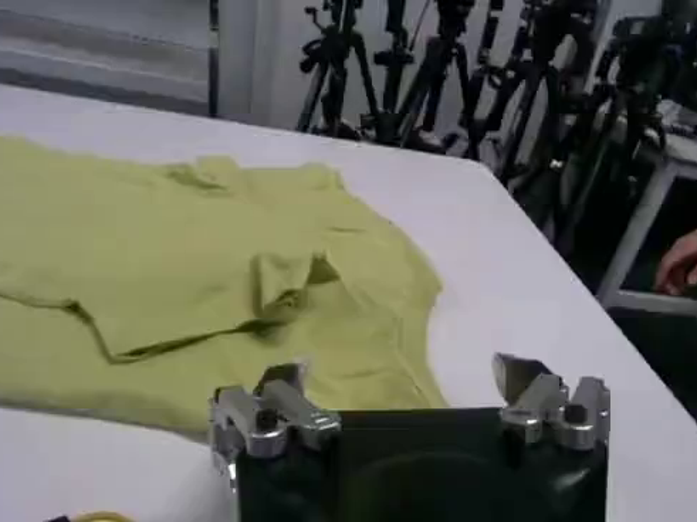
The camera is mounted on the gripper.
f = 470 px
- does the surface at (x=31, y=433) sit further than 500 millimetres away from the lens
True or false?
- false
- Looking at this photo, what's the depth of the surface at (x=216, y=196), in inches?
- 18.1 inches from the camera.
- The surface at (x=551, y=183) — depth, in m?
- 1.195 metres or so.
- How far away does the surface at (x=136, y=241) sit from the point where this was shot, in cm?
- The camera is 37.0 centimetres from the surface at (x=136, y=241).
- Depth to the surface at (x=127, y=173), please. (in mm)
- Somewhere near 471 millimetres.
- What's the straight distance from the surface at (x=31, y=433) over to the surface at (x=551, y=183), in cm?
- Straight line: 121.7 centimetres.
